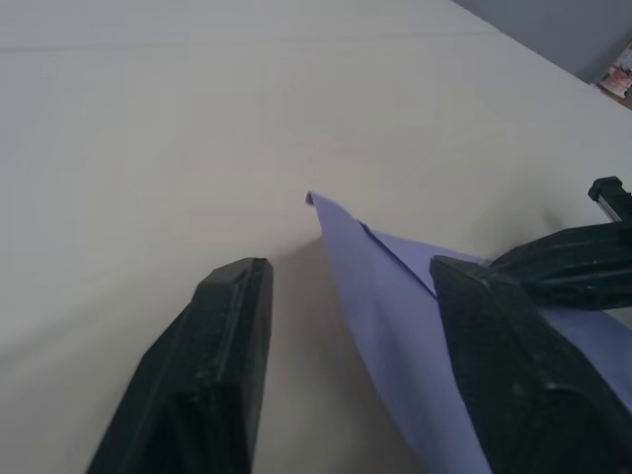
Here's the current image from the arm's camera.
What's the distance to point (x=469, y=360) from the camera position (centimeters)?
Approximately 7.4 cm.
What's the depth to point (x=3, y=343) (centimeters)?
That's 9.7 cm.
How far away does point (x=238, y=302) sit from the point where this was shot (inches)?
It's about 2.7 in away.
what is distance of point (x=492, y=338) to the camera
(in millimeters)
Its depth is about 66 mm.
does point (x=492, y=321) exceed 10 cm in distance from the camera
nope
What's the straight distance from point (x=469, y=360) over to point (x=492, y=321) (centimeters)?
That's roughly 1.1 cm.
